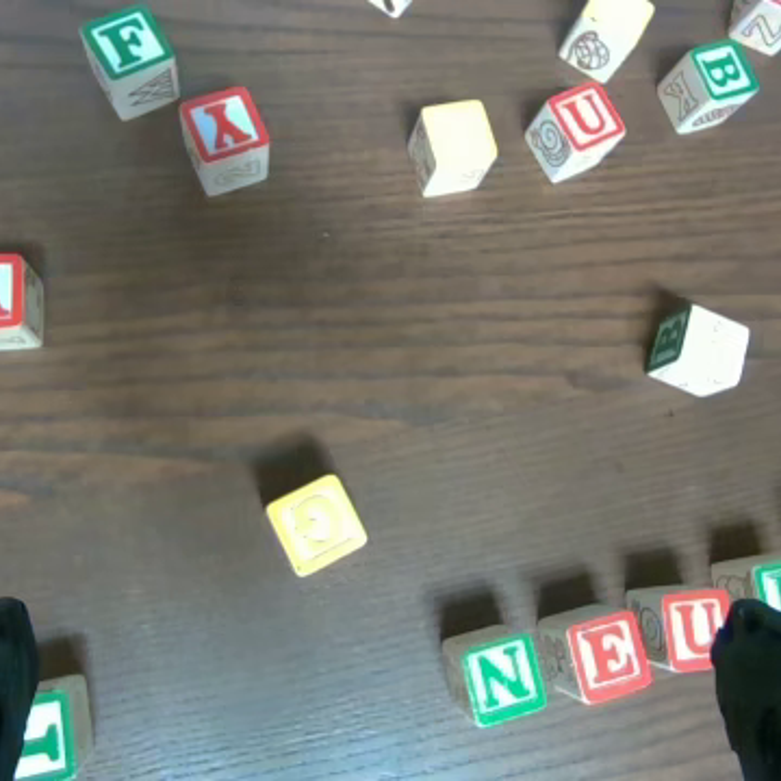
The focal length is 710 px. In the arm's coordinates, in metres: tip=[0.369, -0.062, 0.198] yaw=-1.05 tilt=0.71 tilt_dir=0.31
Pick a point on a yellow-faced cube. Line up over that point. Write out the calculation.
Yellow-faced cube: pixel (317, 528)
Going straight down, the gripper lands at: (277, 587)
Gap right in the picture: about 0.013 m
Gap up in the picture: about 0.023 m
Picture right, in the arm's axes = (cos(yaw), sin(yaw)) = (cos(-1.05), sin(-1.05)) = (0.498, -0.867)
Picture up, in the arm's axes = (-sin(yaw), cos(yaw)) = (0.867, 0.498)
Move = gap right * picture right + gap up * picture up = 0.013 * (0.498, -0.867) + 0.023 * (0.867, 0.498) = (0.026, 0.000) m
New position = tip + move = (0.369, -0.062) + (0.026, 0.000) = (0.395, -0.062) m
Distance to move = sqrt(0.026^2 + 0.000^2) = 0.026 m
Lined up already (within 0.02 m)? 0.026 >= 0.02, so no
